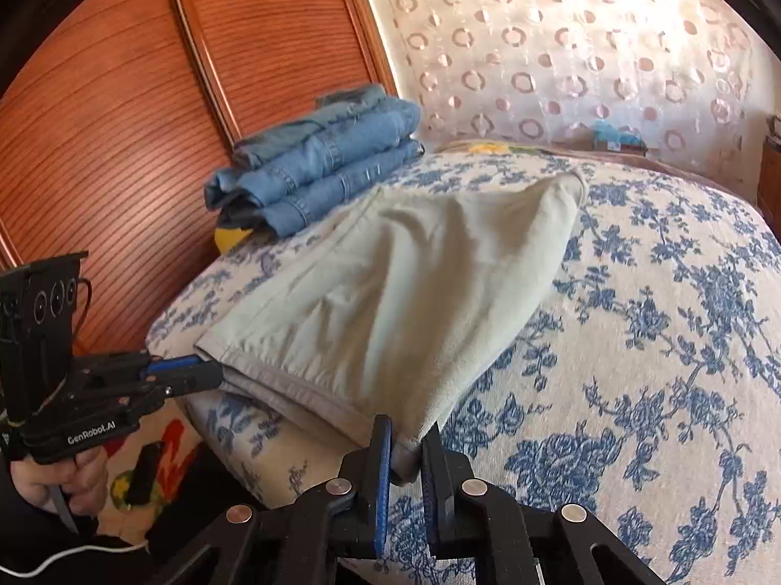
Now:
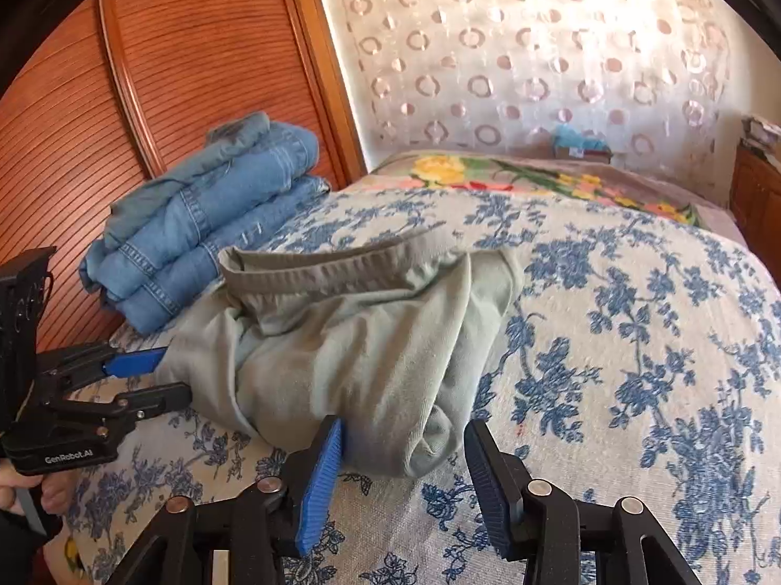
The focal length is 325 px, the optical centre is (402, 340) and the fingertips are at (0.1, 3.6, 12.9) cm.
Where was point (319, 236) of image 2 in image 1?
[429, 178]
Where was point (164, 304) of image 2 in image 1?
[302, 212]
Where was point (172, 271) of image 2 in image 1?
[310, 189]
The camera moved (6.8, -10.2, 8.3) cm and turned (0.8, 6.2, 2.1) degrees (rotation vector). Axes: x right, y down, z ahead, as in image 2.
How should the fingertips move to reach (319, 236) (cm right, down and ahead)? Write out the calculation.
Match in image 1: (429, 178)
Lens distortion: too large to triangulate
Estimated depth: about 30.1 cm
Right of the camera: about -8.2 cm
Down from the camera: about -10.3 cm
From the fingertips = (right, down, depth) - fingertips = (-8.2, -10.3, 30.1) - (0.1, 3.6, 12.9) = (-8.3, -13.9, 17.2) cm
Between the fingers? no
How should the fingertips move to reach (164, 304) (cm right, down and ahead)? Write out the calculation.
Match in image 1: (302, 212)
Lens distortion: too large to triangulate
Estimated depth: about 24.1 cm
Right of the camera: about -22.2 cm
Down from the camera: about -3.4 cm
From the fingertips = (right, down, depth) - fingertips = (-22.2, -3.4, 24.1) - (0.1, 3.6, 12.9) = (-22.3, -7.0, 11.2) cm
Between the fingers? no
